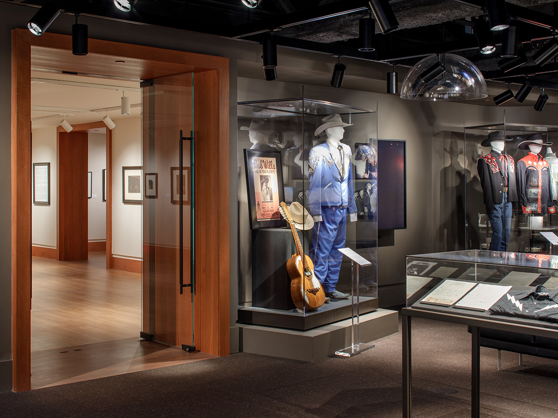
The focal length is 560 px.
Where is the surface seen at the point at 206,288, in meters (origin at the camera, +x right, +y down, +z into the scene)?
(-0.69, 0.75, 5.27)

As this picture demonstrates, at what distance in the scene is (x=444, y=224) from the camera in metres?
8.20

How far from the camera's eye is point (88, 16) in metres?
4.45

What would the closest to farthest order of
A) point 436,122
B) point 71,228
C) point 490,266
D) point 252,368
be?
point 490,266, point 252,368, point 436,122, point 71,228

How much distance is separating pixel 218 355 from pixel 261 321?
52cm

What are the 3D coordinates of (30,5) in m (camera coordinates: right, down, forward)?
(-1.87, -1.53, 4.18)

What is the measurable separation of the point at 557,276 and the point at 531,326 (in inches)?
12.0

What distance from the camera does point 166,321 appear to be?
18.3 ft

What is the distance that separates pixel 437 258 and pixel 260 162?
253 cm

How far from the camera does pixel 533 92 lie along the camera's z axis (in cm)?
790

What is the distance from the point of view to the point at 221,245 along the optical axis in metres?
5.20

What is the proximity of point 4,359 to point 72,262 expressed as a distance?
837cm

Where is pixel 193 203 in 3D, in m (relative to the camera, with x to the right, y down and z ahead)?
(-0.82, -0.06, 5.30)

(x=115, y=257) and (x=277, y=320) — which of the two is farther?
(x=115, y=257)

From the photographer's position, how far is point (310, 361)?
497cm

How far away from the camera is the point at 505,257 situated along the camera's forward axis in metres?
3.35

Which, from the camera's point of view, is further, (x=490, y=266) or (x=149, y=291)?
(x=149, y=291)

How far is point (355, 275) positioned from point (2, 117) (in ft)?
11.2

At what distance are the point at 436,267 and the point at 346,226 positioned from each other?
2.34 meters

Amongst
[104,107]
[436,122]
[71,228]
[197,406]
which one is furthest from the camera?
[71,228]

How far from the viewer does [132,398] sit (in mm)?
4025

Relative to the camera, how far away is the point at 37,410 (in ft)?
12.4
